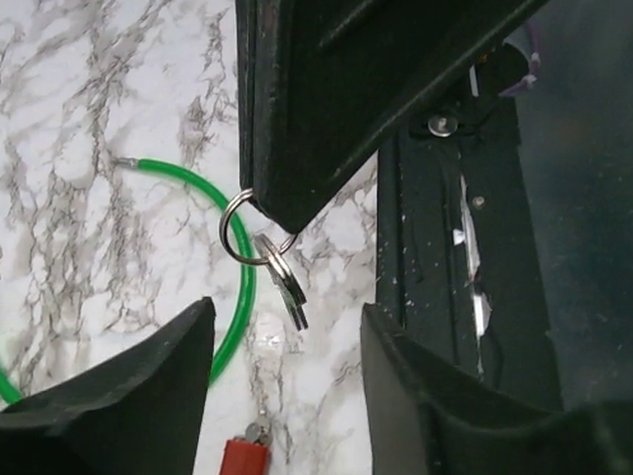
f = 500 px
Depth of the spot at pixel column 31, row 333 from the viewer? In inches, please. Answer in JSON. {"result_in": 18}
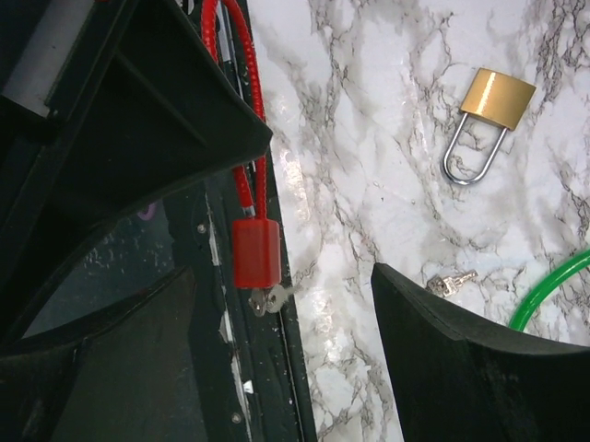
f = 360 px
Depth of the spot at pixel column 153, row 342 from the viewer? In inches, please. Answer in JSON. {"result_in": 4}
